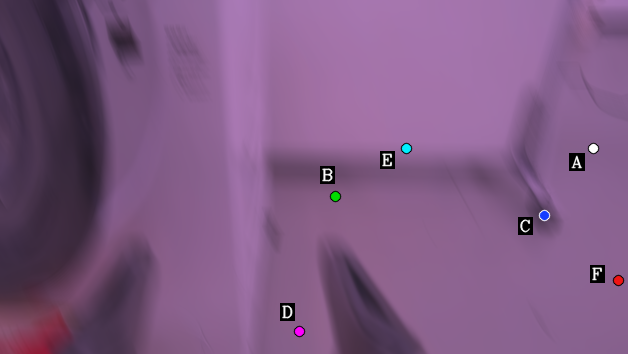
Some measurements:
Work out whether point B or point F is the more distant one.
Point B.
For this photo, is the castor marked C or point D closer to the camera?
Point D.
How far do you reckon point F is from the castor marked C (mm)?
~190 millimeters.
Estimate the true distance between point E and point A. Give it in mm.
~614 millimeters.
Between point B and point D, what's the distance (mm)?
~458 millimeters.
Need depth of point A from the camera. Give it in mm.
~1371 millimeters.
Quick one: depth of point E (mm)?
~1094 millimeters.
